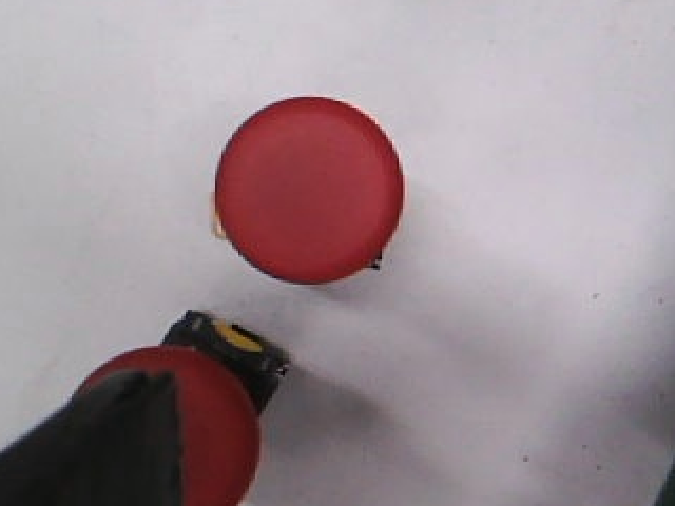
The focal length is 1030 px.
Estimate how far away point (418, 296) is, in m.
0.29
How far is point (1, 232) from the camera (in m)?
0.28
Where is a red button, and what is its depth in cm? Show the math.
Position in the image: (309, 190)
Endpoints: (216, 190), (403, 190)
Size in pixels = 403 - 216 = 187 px
True size ≈ 3.8 cm
Depth = focal length · true size / size in pixels = 1030 · 3.8 / 187 = 20.9 cm
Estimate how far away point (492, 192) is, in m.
0.29
